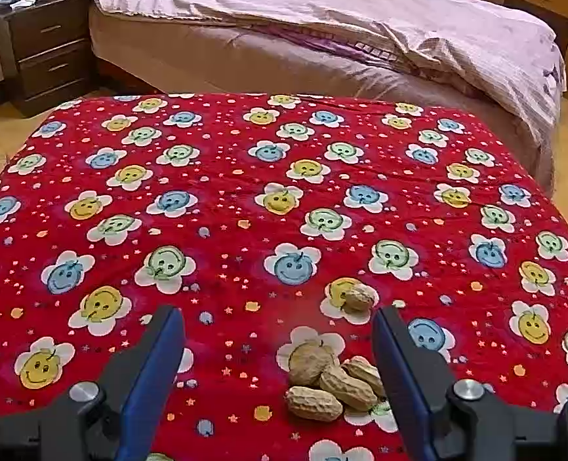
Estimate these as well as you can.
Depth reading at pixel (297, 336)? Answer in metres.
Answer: about 0.230 m
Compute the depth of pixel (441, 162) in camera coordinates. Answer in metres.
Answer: about 0.395 m
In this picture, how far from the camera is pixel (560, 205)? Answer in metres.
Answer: about 1.345 m
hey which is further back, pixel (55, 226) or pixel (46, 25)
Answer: pixel (46, 25)
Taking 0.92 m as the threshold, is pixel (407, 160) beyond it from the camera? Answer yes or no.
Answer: no
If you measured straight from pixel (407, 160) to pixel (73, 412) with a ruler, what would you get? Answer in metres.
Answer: about 0.375 m
